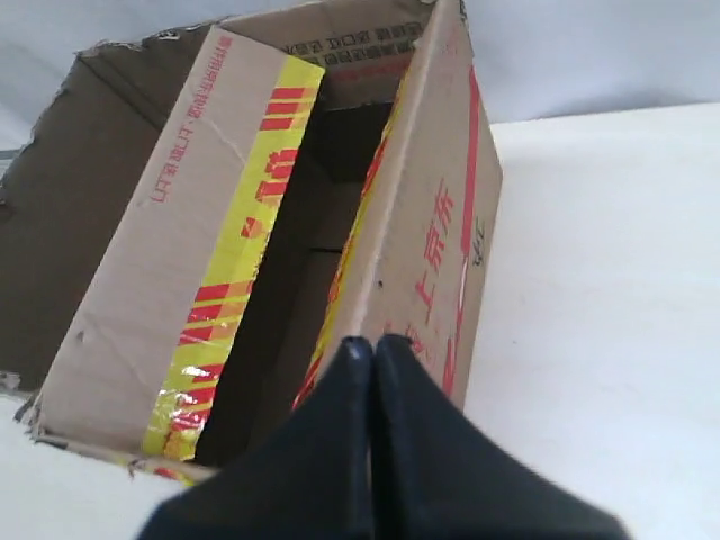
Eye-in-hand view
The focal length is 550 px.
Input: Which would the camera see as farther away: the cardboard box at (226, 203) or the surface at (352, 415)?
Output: cardboard box at (226, 203)
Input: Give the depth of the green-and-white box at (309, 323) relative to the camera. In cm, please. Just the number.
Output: not visible
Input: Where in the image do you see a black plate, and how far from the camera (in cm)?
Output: black plate not visible
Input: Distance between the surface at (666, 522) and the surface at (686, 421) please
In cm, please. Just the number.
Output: 6.2
